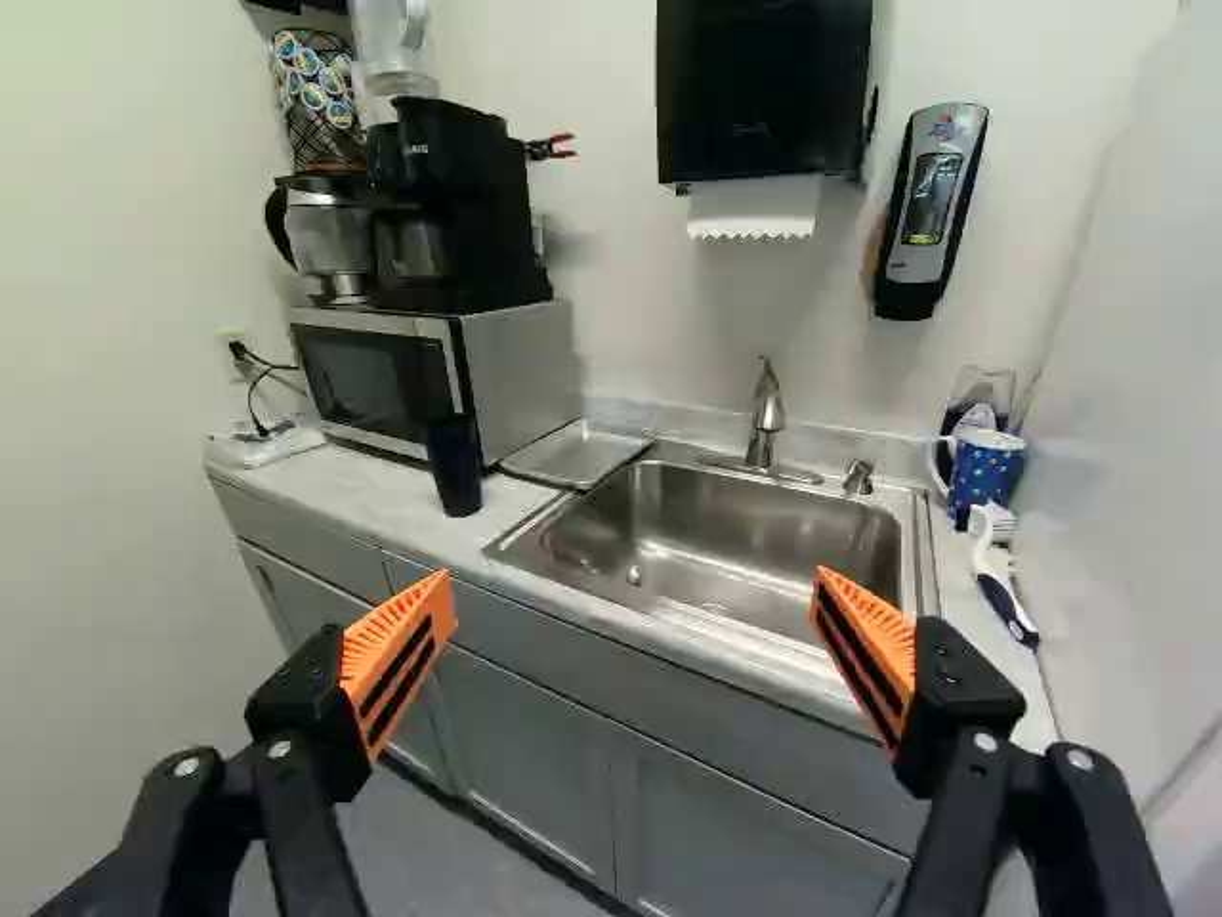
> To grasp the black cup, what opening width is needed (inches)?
3.2 inches
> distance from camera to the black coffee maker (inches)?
35.0 inches
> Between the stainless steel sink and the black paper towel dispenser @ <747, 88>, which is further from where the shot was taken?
The stainless steel sink
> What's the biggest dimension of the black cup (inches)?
6.9 inches
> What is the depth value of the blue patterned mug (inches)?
27.7 inches
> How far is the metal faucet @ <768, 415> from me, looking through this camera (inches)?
35.0 inches
